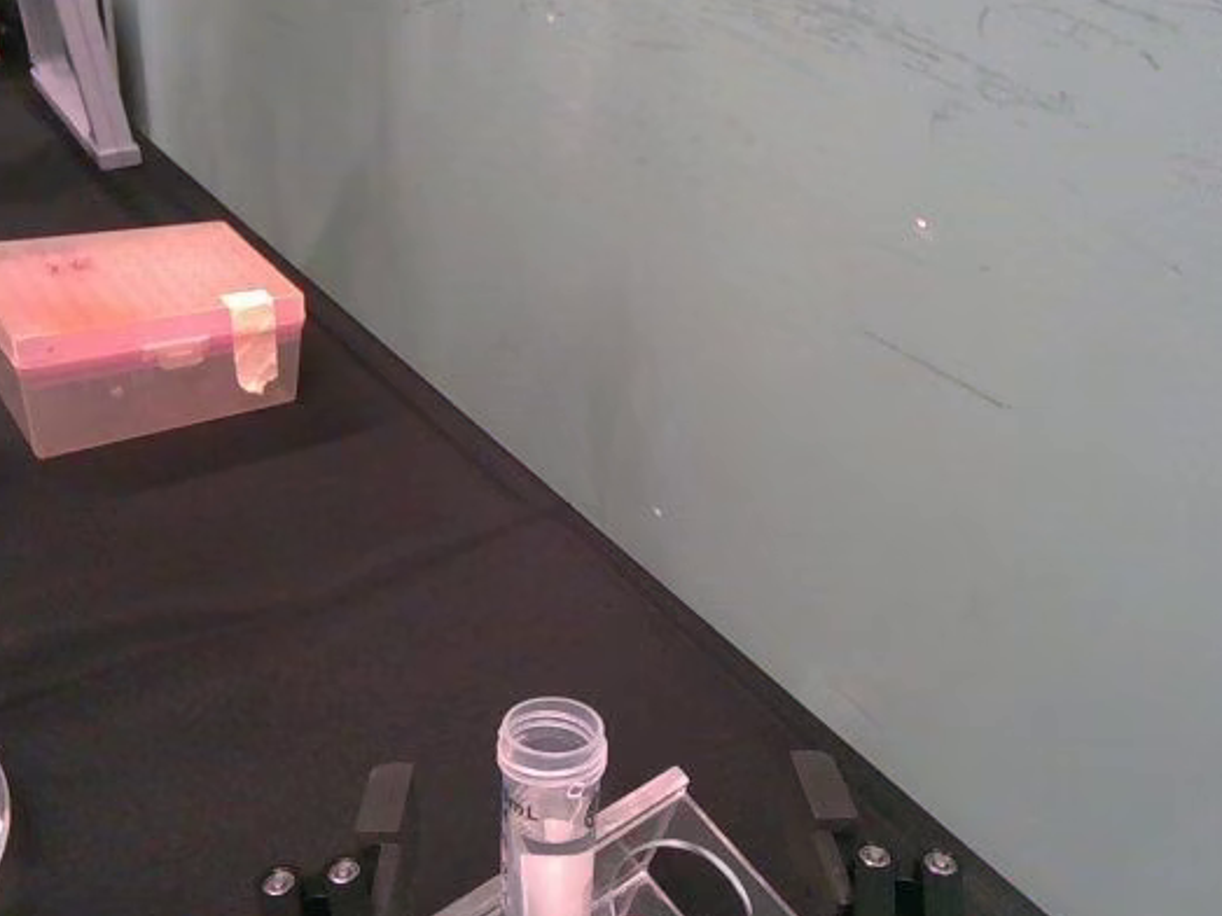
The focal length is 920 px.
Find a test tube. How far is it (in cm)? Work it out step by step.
Location: (552, 739)
Opposite edges: (501, 842), (592, 842)
Size in pixels = 592 - 501 = 91 px
True size ~ 1.6 cm
Depth = focal length * true size / size in pixels = 920 * 1.6 / 91 = 16.2 cm
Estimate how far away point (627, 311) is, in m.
0.84
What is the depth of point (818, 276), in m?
0.68
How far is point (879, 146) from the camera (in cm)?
62.1
